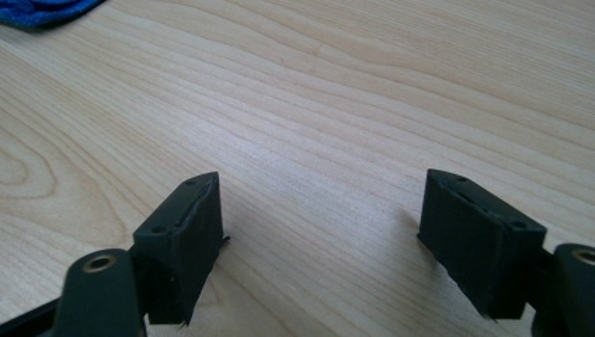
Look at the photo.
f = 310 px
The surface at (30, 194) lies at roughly 11.2 centimetres from the camera.
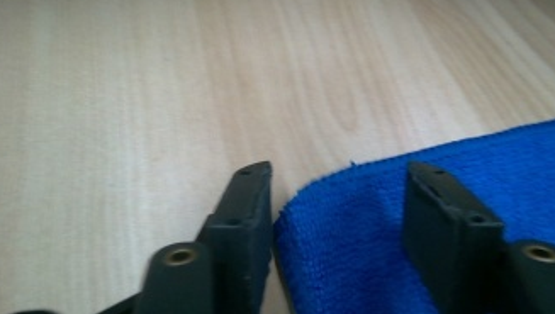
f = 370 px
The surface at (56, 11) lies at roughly 15.5 centimetres from the camera.
